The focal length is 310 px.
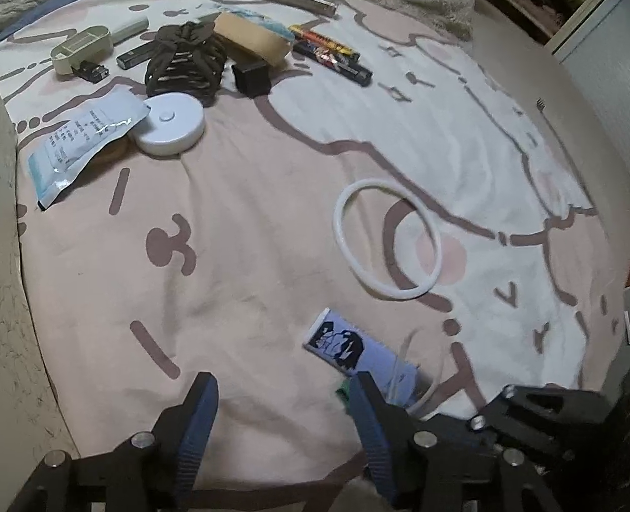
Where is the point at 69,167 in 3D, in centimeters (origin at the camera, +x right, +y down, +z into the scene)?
(-15.4, -6.4, 15.0)

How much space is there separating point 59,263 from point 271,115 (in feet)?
0.58

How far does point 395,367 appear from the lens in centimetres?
15.3

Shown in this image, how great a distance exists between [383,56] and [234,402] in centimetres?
36.6

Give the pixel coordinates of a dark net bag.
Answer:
(185, 60)

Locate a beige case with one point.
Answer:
(80, 45)

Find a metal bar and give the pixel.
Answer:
[296,0]

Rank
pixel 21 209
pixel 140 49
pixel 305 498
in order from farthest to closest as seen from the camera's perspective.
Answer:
1. pixel 140 49
2. pixel 21 209
3. pixel 305 498

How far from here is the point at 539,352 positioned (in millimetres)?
195

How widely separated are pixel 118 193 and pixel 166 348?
10.2 centimetres

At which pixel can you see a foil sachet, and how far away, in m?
(80, 144), 0.153 m

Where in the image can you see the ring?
[386, 235]

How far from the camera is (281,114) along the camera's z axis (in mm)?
219

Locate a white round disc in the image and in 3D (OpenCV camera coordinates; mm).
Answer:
[170,121], at (-93, -94, 180)

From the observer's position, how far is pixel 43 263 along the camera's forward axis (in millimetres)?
135

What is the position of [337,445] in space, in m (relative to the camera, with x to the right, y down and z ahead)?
(0.013, 0.094, 0.137)

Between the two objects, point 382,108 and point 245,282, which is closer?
point 245,282

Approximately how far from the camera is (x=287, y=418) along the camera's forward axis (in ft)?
0.45

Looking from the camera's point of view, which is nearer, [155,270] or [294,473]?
[294,473]

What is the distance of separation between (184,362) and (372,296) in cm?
11.0

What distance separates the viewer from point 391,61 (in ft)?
0.99

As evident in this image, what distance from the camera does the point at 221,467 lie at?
11.9cm

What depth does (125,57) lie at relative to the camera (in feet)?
0.67
